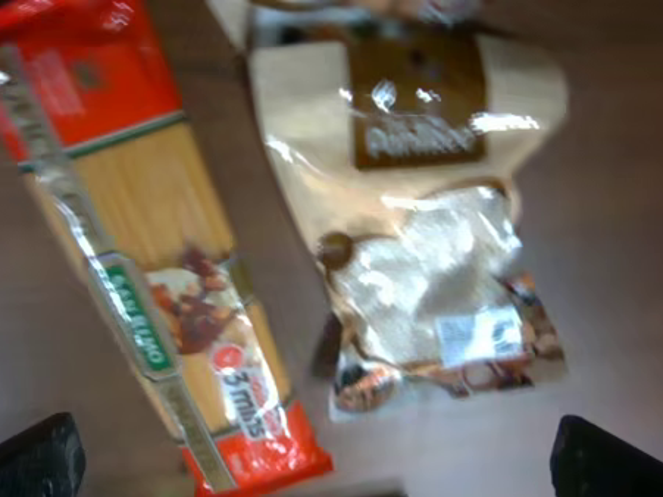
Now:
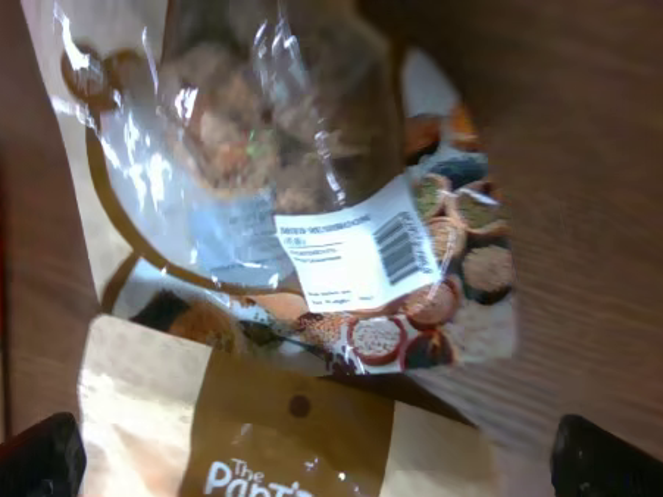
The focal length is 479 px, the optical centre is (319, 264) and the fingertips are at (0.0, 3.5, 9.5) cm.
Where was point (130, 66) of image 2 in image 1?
out of view
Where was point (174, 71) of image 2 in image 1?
out of view
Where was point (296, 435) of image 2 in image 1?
[421, 81]
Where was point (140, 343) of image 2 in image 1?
[291, 60]
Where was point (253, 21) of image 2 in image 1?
out of view
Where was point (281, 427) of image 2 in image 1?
[409, 79]
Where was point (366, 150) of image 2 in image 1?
out of view
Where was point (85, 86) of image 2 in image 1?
out of view
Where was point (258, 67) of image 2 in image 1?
out of view
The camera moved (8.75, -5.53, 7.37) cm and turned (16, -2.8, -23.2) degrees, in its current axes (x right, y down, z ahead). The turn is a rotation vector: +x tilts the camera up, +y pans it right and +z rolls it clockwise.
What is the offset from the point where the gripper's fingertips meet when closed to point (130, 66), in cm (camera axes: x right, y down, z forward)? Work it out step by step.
In image 1: out of view, so can't triangulate
Estimated depth ≈ 15.4 cm
Right of the camera = (x - centre x) * depth / focal length = (130 - 319) * 15.4 / 479 = -6.1 cm
Down from the camera = (y - centre y) * depth / focal length = (66 - 264) * 15.4 / 479 = -6.4 cm
From the fingertips = (right, down, depth) - fingertips = (-6.1, -6.4, 15.4) - (0.0, 3.5, 9.5) = (-6.1, -9.9, 5.9) cm
Would the fingertips close on that exact spot? no
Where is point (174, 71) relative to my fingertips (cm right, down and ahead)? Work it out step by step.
In image 1: out of view, so can't triangulate
Estimated depth ≈ 14.5 cm
Right of the camera = (x - centre x) * depth / focal length = (174 - 319) * 14.5 / 479 = -4.4 cm
Down from the camera = (y - centre y) * depth / focal length = (71 - 264) * 14.5 / 479 = -5.8 cm
From the fingertips = (right, down, depth) - fingertips = (-4.4, -5.8, 14.5) - (0.0, 3.5, 9.5) = (-4.4, -9.3, 5.0) cm
Would the fingertips close on that exact spot? no
